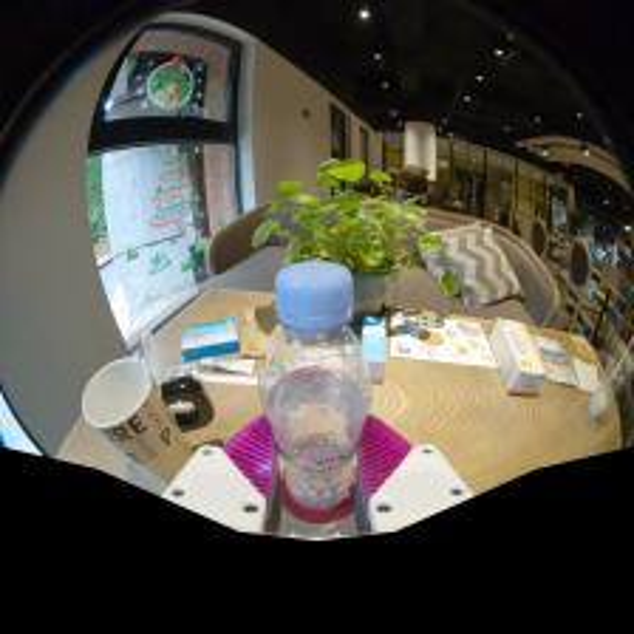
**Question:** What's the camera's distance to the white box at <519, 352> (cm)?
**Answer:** About 30.2 cm

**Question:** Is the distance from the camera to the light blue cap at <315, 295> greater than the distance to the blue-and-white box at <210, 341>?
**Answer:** No

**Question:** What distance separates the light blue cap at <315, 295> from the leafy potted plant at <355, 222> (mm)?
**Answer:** About 314 mm

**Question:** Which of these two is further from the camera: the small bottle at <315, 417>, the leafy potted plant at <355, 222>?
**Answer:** The leafy potted plant

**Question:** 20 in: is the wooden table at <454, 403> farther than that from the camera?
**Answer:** No

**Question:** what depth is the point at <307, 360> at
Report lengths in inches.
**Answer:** About 3.6 in

